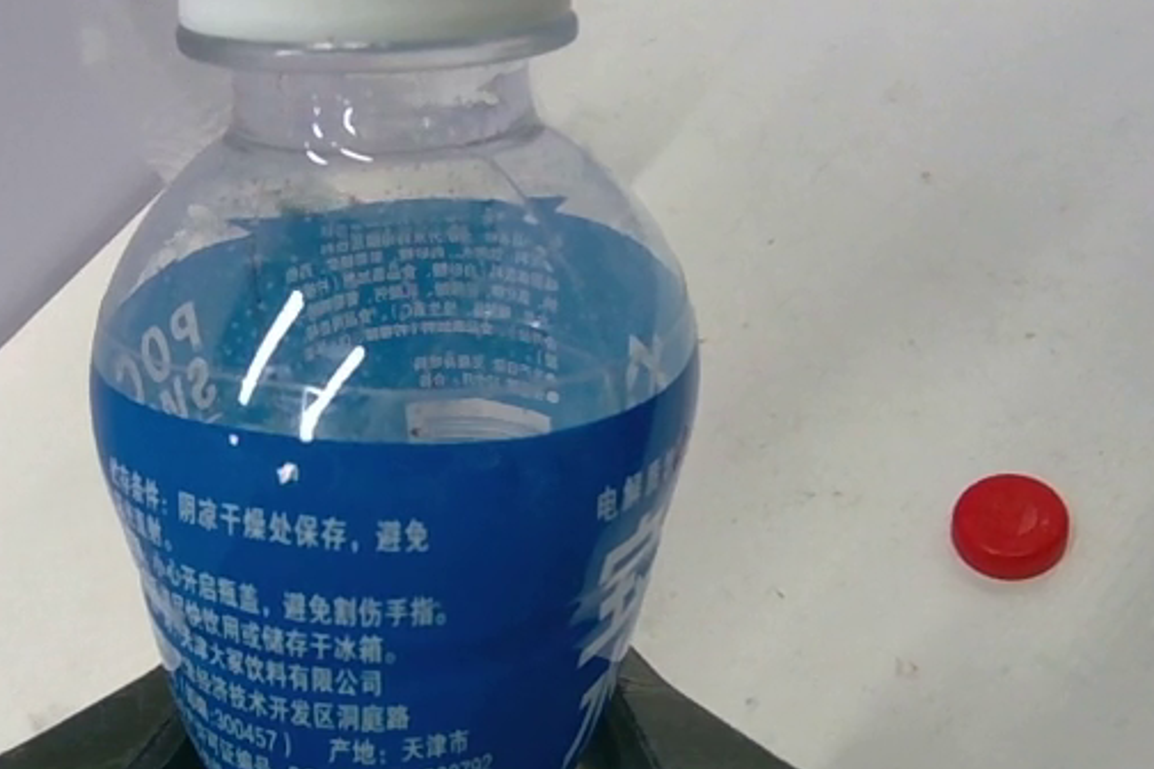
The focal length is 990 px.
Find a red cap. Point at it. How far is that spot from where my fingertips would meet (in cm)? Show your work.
Where the fingertips would meet: pixel (425, 617), depth ≈ 14.9 cm
Red cap: pixel (1008, 520), depth ≈ 29.8 cm
Ahead = object depth - fingertip depth = 29.8 - 14.9 = 14.9 cm
Right of the fingertips ≈ 17.1 cm
Down from the fingertips ≈ -1.2 cm
Total distance = sqrt(ahead^2 + right^2 + down^2) = sqrt(14.9^2 + 17.1^2 + (-1.2)^2) = 22.7 cm
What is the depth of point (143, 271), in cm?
8.0
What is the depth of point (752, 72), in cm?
46.3
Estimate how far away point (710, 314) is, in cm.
39.7
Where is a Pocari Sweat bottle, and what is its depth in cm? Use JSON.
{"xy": [394, 344], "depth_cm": 7.5}
